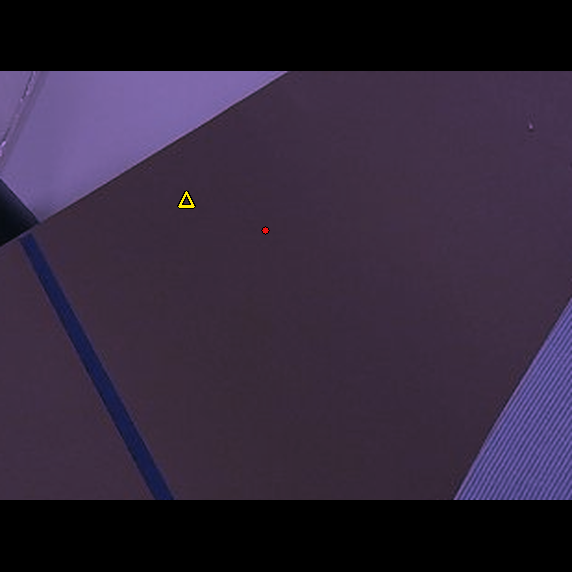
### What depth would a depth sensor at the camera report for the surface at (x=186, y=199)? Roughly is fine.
Roughly 23 inches.

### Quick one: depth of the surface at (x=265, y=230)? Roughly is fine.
Roughly 22 inches.

